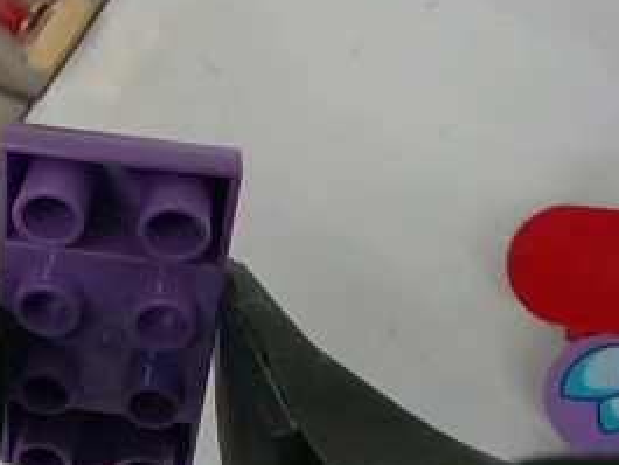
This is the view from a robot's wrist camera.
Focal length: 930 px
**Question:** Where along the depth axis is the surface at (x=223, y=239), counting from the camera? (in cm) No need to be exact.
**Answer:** Roughly 13 centimeters from the viewpoint.

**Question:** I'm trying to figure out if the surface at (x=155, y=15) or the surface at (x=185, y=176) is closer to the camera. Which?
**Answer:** The surface at (x=185, y=176) is closest.

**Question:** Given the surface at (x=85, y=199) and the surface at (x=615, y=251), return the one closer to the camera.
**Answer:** Should be the surface at (x=85, y=199).

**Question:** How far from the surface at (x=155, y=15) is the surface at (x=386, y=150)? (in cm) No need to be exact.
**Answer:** ~13 centimeters

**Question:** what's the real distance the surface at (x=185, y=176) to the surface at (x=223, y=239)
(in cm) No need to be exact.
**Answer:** ~1 centimeter

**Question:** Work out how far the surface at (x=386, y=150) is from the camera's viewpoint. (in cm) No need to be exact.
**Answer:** Around 38 centimeters.

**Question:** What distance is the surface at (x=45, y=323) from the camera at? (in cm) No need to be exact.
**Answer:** It's 13 centimeters away.

